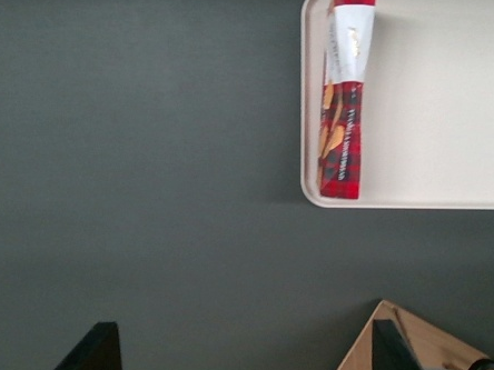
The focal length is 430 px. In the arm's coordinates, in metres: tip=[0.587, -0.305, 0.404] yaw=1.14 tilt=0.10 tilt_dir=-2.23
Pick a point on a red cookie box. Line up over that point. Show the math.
Red cookie box: pixel (346, 91)
Where the gripper would land: (292, 183)
Gap right in the image ~ 0.059 m
Gap up in the image ~ 0.107 m
Image right, in the arm's axes = (cos(yaw), sin(yaw)) = (cos(1.14), sin(1.14)) = (0.418, 0.909)
Image up, in the arm's axes = (-sin(yaw), cos(yaw)) = (-0.909, 0.418)
Move = gap right * image right + gap up * image up = 0.059 * (0.418, 0.909) + 0.107 * (-0.909, 0.418) = (-0.073, 0.098) m
Target = tip + move = (0.587, -0.305) + (-0.073, 0.098) = (0.514, -0.207) m
Length of the move = sqrt((-0.073)**2 + 0.098**2) = 0.122 m
Lined up to begin with (within 0.02 m)? 0.122 >= 0.02, so no
